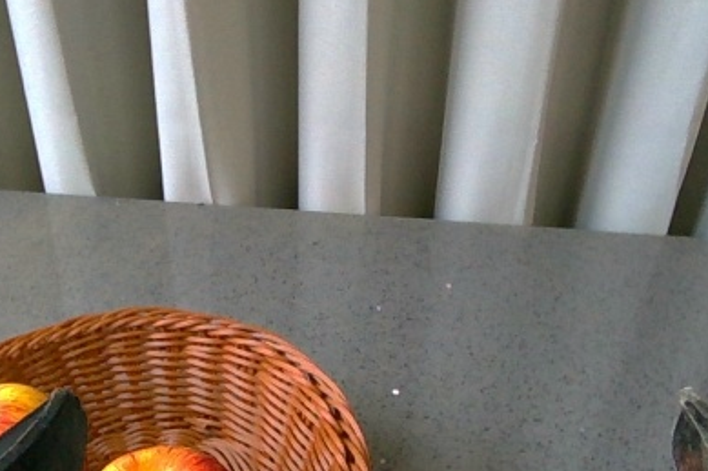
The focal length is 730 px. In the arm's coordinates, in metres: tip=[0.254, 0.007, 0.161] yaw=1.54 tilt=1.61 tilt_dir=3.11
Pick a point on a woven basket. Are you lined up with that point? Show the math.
Woven basket: pixel (337, 455)
Spot straight below the gripper: below the image
Error right in the image ≈ 0.010 m
Error up in the image ≈ 0.165 m
Image right, in the arm's axes = (cos(yaw), sin(yaw)) = (cos(1.54), sin(1.54)) = (0.031, 1.000)
Image up, in the arm's axes = (-sin(yaw), cos(yaw)) = (-1.000, 0.031)
Move = error right × image right + error up × image up = 0.010 × (0.031, 1.000) + 0.165 × (-1.000, 0.031) = (-0.165, 0.015) m
Goal = tip + move = (0.254, 0.007) + (-0.165, 0.015) = (0.089, 0.022) m
Length of the move = √((-0.165)² + 0.015²) = 0.166 m
Lined up (within 0.02 m)? 0.166 ≥ 0.02, so no
